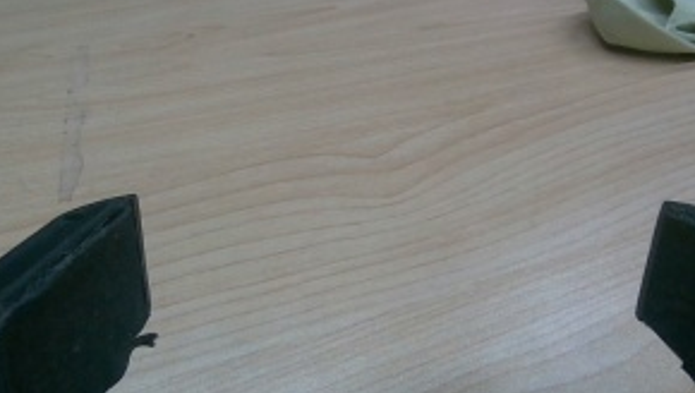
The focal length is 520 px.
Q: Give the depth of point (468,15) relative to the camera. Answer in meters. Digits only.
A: 0.317
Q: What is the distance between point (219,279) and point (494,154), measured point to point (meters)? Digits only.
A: 0.118
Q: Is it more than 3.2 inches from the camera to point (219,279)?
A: Yes.
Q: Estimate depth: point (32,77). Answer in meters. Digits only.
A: 0.277
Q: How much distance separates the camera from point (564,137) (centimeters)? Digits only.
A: 21.6
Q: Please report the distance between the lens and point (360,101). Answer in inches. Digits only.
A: 9.6
